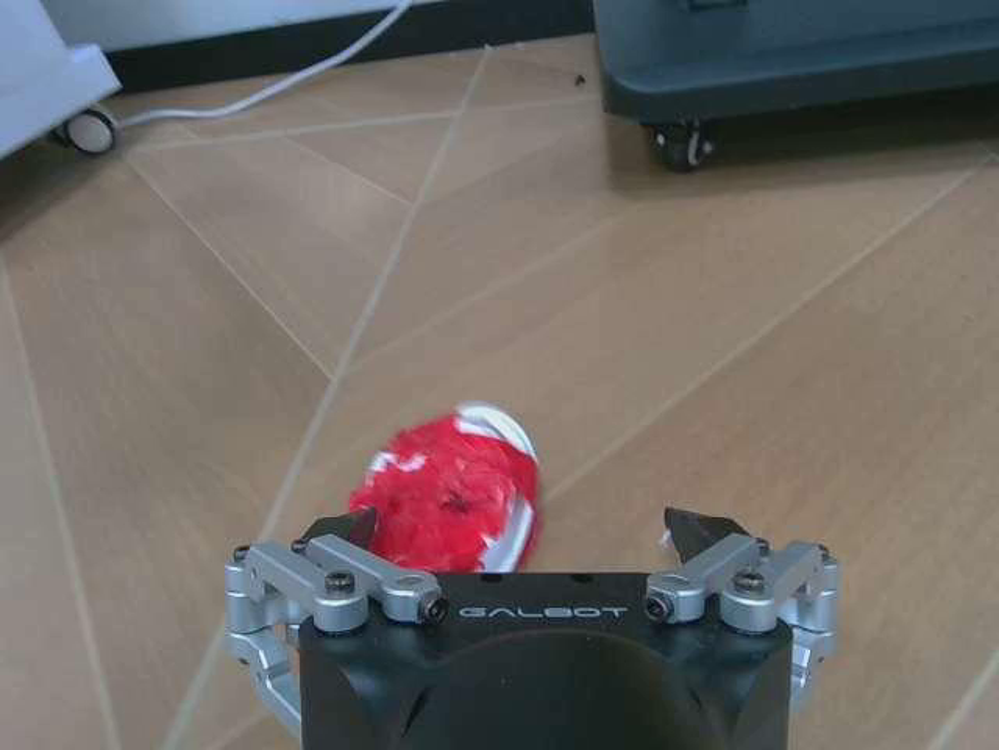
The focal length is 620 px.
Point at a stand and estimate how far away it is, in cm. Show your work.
Position in the image: (781, 64)
Edge pixels: (601, 86), (970, 86)
Apparent span = 970 - 601 = 369 px
Physical span ≈ 20.7 cm
Depth = focal length × physical span / apparent span = 620 × 20.7 / 369 = 34.8 cm
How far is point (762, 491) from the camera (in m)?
0.241
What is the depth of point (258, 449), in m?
0.302
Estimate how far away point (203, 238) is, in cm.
49.3
